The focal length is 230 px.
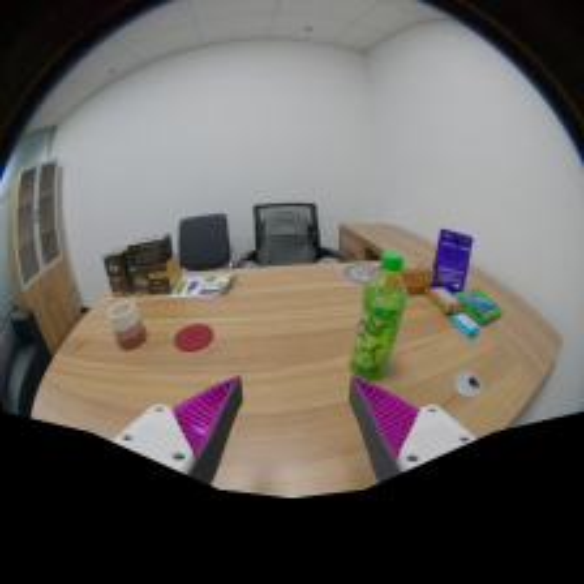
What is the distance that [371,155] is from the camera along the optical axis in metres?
1.56

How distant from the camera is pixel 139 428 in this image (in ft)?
0.21

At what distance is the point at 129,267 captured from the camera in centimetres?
57.5

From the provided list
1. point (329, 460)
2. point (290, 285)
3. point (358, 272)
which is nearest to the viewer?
point (329, 460)

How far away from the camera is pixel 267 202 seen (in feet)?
5.39

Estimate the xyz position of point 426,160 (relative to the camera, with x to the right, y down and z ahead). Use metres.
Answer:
(0.806, -0.791, 1.029)

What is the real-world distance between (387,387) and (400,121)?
1679mm

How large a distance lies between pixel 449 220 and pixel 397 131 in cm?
79.3

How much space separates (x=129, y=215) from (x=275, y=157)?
1.31m

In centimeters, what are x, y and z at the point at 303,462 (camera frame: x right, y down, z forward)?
(1.2, 20.8, 21.6)

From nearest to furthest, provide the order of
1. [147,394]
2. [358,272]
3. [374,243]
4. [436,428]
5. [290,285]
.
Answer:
1. [436,428]
2. [147,394]
3. [290,285]
4. [358,272]
5. [374,243]

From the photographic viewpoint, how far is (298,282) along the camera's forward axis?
66.8 centimetres

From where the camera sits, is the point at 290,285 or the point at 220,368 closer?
the point at 220,368

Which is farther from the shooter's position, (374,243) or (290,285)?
(374,243)

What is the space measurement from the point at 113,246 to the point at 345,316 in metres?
2.10

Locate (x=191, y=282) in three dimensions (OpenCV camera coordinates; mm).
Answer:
(-321, -25, 670)

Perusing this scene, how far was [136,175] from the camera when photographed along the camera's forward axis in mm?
1341

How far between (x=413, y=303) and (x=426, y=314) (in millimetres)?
56

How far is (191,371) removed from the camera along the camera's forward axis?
35.0 cm

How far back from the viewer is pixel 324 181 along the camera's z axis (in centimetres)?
162.5

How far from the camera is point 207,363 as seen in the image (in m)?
0.37

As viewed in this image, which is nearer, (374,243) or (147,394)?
(147,394)

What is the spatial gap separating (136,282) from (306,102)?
1703mm
